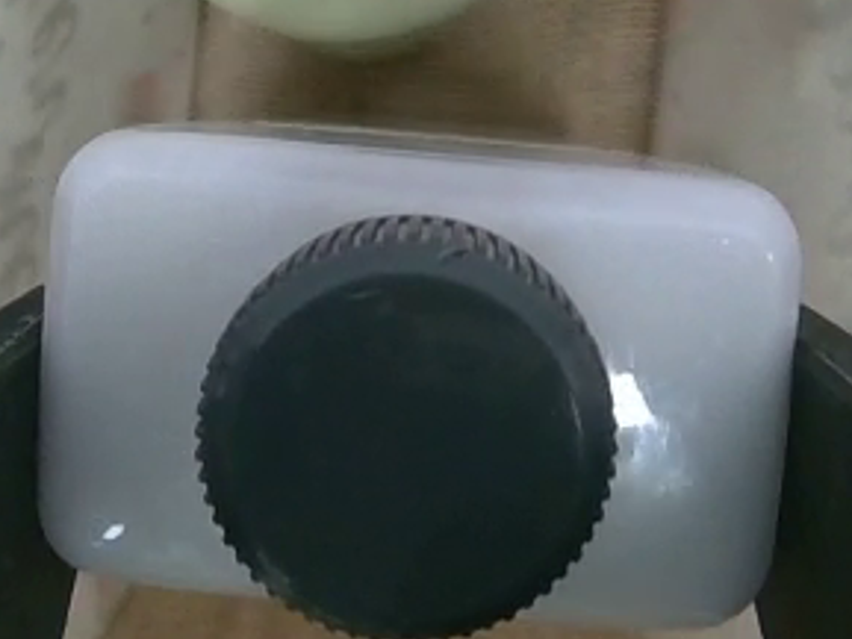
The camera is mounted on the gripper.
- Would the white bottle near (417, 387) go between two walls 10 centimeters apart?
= Yes
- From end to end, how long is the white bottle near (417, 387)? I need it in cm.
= 7.2
